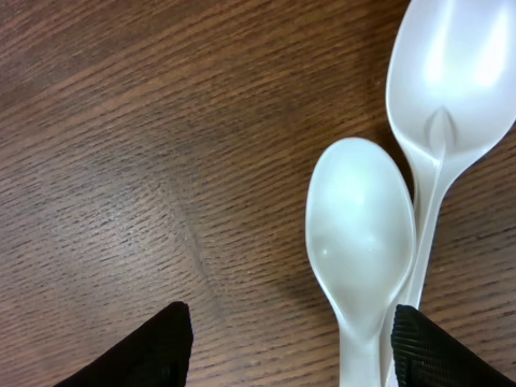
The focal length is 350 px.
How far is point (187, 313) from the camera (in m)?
0.093
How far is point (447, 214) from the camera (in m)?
0.110
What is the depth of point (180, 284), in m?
0.126
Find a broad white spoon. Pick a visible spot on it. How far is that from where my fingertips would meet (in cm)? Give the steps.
Where the fingertips would meet: pixel (290, 320), depth ≈ 9.5 cm
Broad white spoon: pixel (360, 214), depth ≈ 10.5 cm
Ahead = object depth − fingertip depth = 10.5 − 9.5 = 1.0 cm
Right of the fingertips ≈ 2.1 cm
Down from the fingertips ≈ -2.8 cm
Total distance = √(ahead² + right² + down²) = √(1.0² + 2.1² + (-2.8)²) = 3.6 cm
